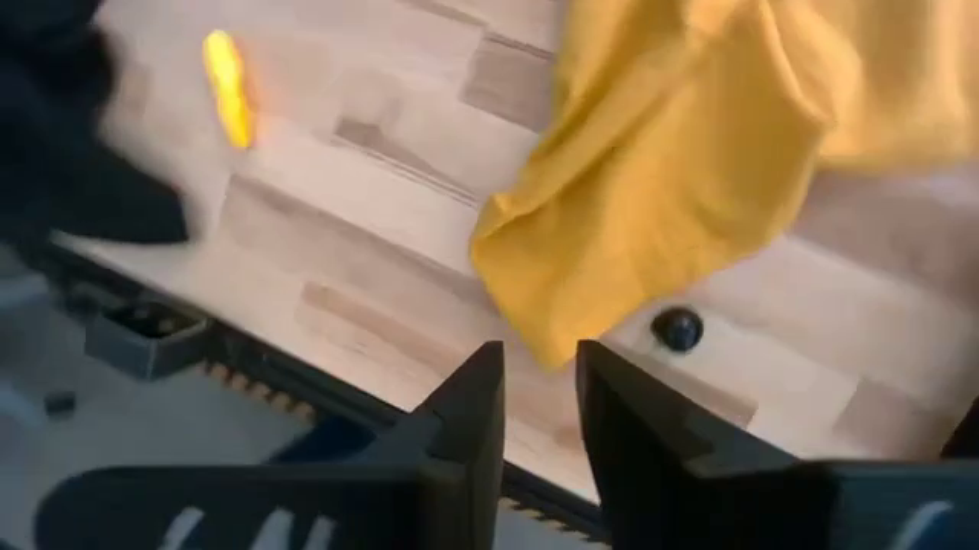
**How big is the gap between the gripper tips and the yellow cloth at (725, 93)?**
7.8 in

